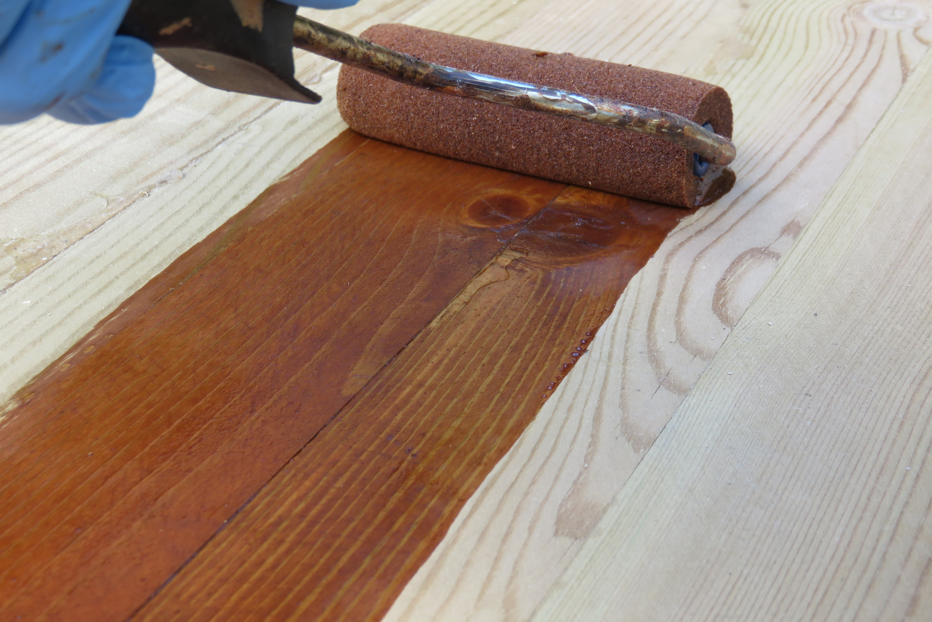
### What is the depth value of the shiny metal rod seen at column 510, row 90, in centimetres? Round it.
26 centimetres

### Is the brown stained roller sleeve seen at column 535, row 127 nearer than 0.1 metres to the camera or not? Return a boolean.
false

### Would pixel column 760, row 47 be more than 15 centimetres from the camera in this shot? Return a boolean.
true

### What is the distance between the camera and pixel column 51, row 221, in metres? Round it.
0.29 metres

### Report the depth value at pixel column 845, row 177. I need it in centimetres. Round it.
29 centimetres

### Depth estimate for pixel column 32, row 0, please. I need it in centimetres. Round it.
20 centimetres

